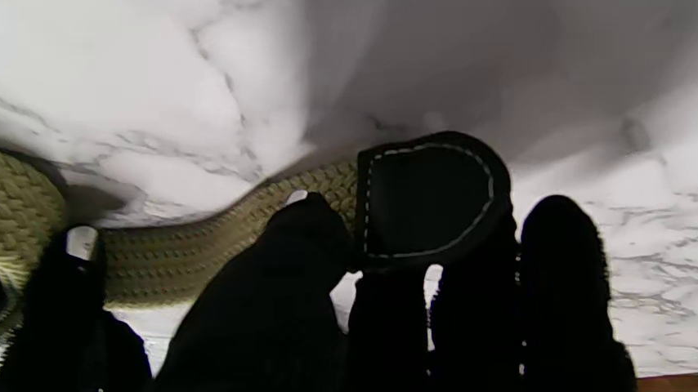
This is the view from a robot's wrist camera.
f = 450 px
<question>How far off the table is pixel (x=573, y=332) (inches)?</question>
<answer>2.1</answer>
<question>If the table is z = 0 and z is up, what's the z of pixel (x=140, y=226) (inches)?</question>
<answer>0.0</answer>
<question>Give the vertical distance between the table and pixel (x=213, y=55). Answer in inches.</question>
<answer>0.0</answer>
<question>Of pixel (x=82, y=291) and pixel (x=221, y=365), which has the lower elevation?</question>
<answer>pixel (x=82, y=291)</answer>
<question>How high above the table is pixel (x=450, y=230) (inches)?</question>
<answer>1.3</answer>
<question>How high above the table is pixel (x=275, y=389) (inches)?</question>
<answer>2.6</answer>
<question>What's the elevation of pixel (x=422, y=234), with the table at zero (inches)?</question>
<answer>1.3</answer>
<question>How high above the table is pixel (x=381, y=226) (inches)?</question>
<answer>1.1</answer>
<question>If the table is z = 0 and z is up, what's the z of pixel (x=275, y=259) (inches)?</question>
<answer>1.7</answer>
